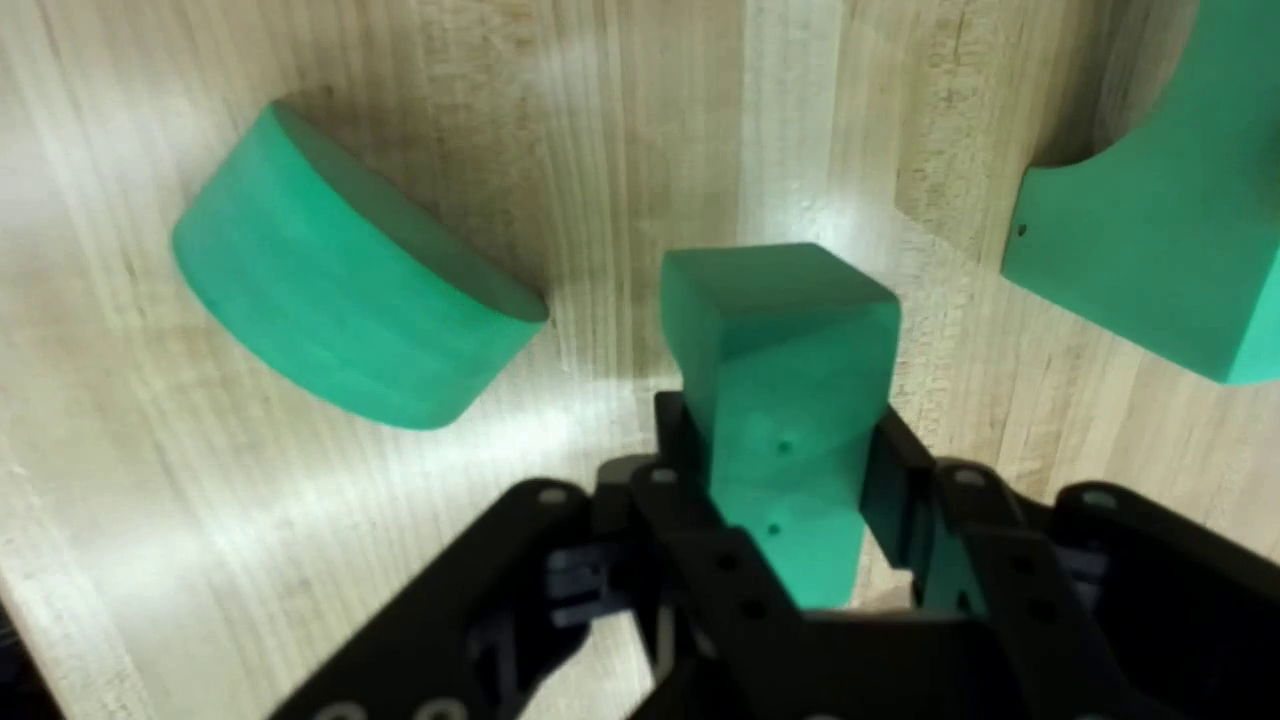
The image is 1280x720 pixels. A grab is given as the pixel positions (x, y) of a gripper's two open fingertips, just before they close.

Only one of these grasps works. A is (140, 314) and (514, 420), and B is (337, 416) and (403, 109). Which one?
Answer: B

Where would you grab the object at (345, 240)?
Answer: [[197, 130], [504, 388]]

